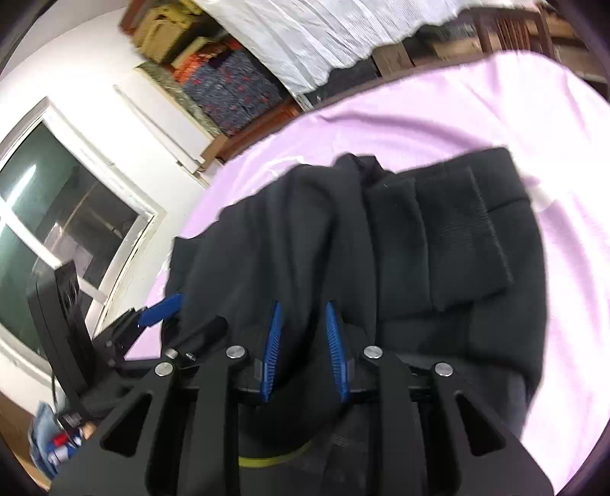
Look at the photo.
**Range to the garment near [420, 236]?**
4.8 inches

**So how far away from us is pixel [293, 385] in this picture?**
4.3 inches

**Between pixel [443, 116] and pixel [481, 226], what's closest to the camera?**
pixel [481, 226]

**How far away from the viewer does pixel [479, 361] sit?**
3.1 inches

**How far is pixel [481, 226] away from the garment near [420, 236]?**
1.5 inches

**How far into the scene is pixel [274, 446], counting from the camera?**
3.9 inches

